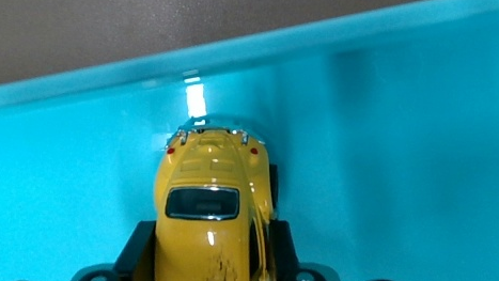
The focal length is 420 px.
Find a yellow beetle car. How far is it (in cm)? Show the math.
Position in the image: (217, 181)
Edges: (156, 231), (267, 231)
Apparent size = 267 - 156 = 111 px
Physical size ≈ 3.9 cm
Distance from the camera = focal length * physical size / apparent size = 420 * 3.9 / 111 = 14.8 cm
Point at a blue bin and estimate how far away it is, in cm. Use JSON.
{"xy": [417, 124], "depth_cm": 16.0}
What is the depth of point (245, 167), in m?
0.15
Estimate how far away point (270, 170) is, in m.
0.16
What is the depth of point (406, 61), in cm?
15.8
